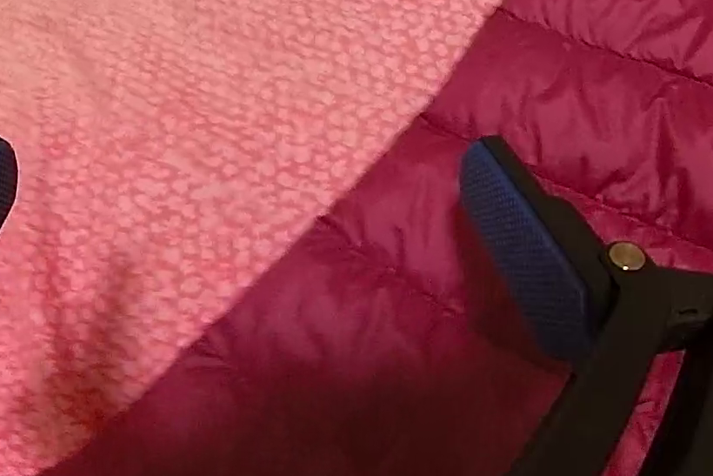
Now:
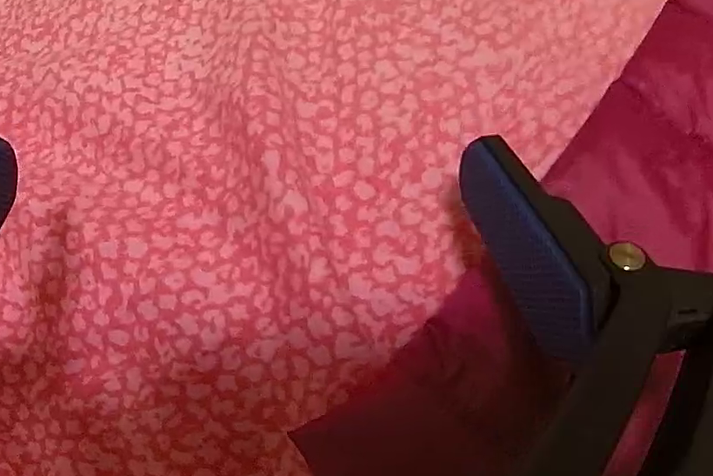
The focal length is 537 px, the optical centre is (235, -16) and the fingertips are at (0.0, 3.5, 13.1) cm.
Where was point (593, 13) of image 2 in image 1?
[337, 132]
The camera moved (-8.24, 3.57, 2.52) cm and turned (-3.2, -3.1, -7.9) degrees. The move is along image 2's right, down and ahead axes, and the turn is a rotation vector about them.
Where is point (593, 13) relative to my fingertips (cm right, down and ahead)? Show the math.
Match in image 1: (337, 132)
Lens distortion: too large to triangulate
Depth ~ 14.9 cm
Right of the camera ~ 11.8 cm
Down from the camera ~ 1.0 cm
From the fingertips = (right, down, depth) - fingertips = (11.8, 1.0, 14.9) - (0.0, 3.5, 13.1) = (11.8, -2.5, 1.8) cm
If I closed now, would that point be between the fingertips? no
